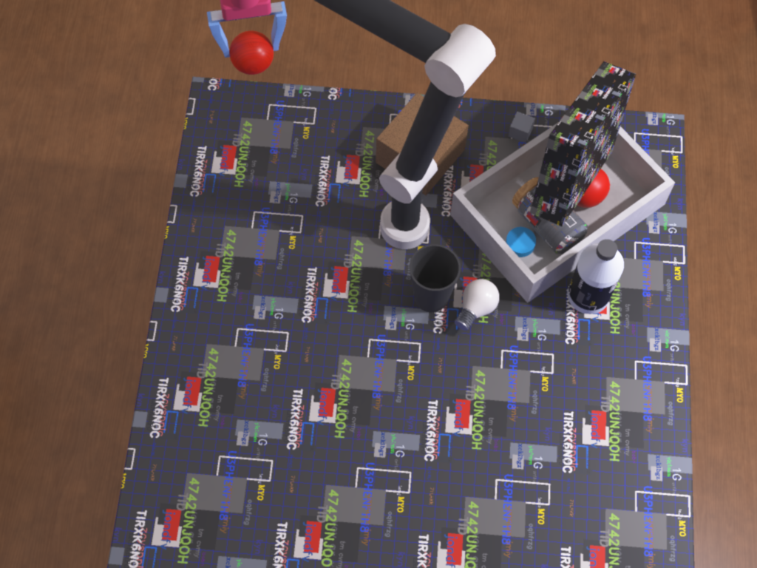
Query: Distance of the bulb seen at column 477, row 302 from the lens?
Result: 1.94 m
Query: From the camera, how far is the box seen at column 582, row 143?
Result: 1.81 m
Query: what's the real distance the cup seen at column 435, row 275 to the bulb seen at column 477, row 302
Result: 0.09 m
